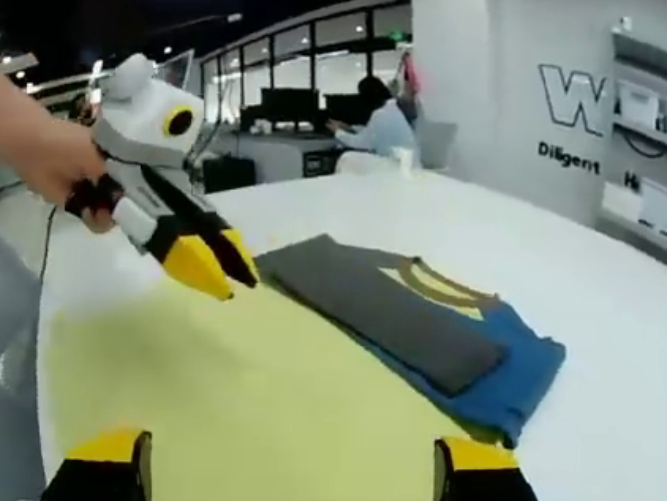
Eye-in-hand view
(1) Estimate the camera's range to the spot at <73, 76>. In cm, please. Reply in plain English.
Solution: The distance between the lens and the spot at <73, 76> is 402.9cm.
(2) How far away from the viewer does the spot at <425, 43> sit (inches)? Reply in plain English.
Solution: In camera coordinates, the spot at <425, 43> has a depth of 92.8in.
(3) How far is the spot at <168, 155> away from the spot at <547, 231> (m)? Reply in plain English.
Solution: The spot at <168, 155> and the spot at <547, 231> are 0.784m apart.
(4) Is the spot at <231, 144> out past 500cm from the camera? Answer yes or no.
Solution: No.
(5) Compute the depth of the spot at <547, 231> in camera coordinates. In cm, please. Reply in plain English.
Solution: From the viewpoint of this photo, the spot at <547, 231> is 68.4cm away.
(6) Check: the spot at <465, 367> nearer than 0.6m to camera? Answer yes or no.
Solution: Yes.
